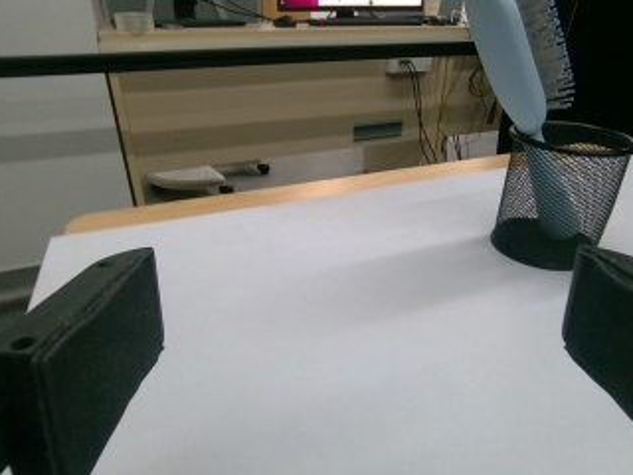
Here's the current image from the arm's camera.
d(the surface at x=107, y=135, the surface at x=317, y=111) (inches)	27
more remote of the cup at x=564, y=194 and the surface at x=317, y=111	surface at x=317, y=111
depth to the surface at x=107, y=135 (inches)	50
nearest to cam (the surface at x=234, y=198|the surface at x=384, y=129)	surface at x=234, y=198
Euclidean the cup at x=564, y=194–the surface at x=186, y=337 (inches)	11
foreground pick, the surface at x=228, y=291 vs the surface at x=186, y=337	surface at x=186, y=337
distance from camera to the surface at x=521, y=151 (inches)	13
